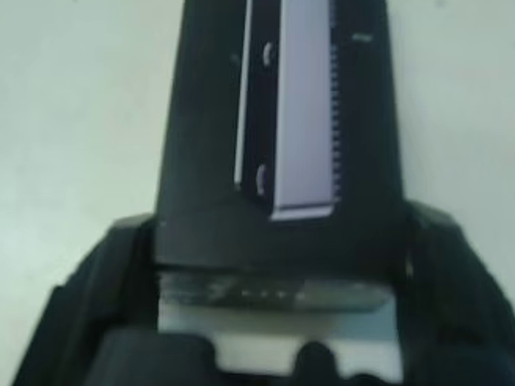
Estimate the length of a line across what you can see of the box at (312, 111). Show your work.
Actual size ≈ 5.5 cm
Endpoints: (172, 105), (394, 116)
Apparent size = √((394 - 172)² + (116 - 105)²) = 222 px
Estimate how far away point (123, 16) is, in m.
0.146
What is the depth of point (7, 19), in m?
0.141
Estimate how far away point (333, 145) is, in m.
0.111
